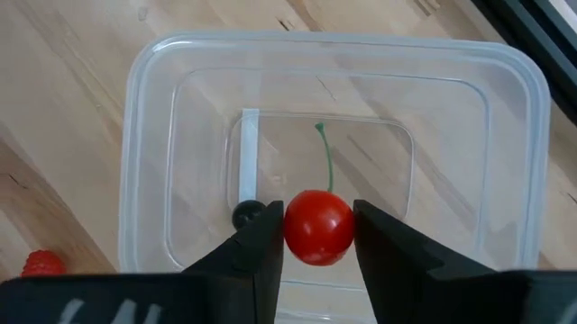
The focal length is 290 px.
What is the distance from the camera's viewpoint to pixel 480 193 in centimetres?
19.8

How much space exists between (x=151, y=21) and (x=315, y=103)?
133 millimetres

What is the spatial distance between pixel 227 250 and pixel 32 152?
239 mm

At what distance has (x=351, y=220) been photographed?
9.9 cm

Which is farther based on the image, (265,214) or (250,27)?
(250,27)

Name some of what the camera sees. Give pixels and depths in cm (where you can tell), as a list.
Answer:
- red cherry (317,223): 9.3 cm
- small dark berry (248,214)

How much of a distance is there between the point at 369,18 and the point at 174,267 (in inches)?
8.85

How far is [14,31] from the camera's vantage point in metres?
0.219

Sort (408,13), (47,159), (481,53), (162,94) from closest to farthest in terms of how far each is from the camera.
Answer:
(481,53) → (162,94) → (408,13) → (47,159)

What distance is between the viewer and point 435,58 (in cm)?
12.0

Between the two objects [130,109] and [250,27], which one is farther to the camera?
[250,27]

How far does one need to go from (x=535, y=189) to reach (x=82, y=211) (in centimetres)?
27.6

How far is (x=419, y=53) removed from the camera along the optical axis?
11.9 cm

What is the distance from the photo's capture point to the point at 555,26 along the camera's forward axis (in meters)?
0.176

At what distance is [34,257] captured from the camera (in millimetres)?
207

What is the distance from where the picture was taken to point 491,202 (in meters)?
0.198

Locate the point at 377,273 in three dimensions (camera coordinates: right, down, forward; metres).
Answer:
(0.023, 0.031, 0.082)

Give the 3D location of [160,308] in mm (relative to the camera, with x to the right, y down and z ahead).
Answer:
(-17, 18, 36)
